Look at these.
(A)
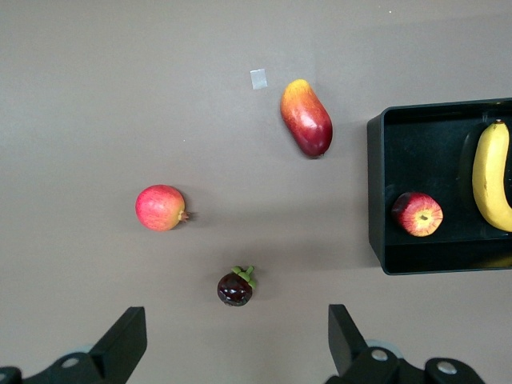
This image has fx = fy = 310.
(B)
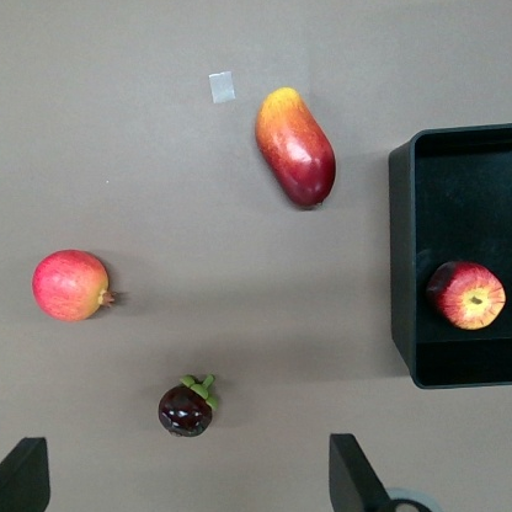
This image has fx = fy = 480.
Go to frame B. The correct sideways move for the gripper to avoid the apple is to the left.
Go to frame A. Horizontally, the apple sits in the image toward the right.
